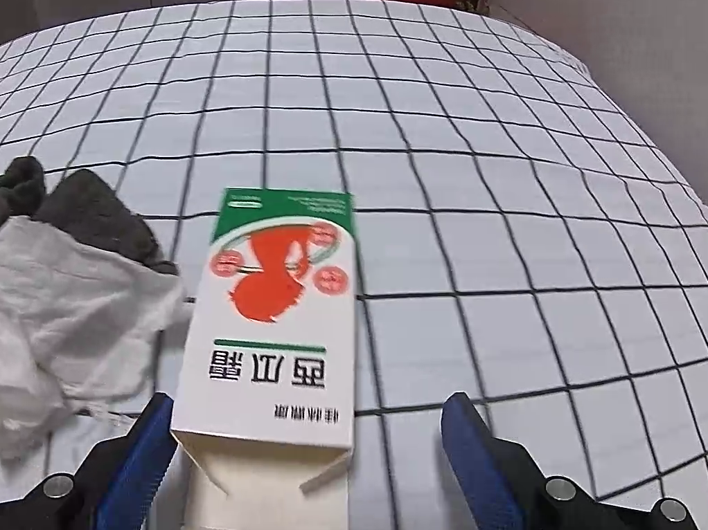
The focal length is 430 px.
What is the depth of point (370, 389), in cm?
14.6
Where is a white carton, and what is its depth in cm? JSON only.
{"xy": [263, 410], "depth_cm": 10.8}
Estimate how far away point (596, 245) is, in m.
0.192
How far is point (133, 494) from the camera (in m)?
0.079
